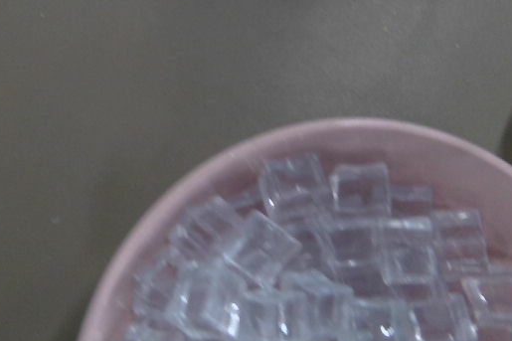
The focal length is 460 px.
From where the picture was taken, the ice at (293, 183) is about 19.6 centimetres away.
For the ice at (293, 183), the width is 2.8 centimetres.
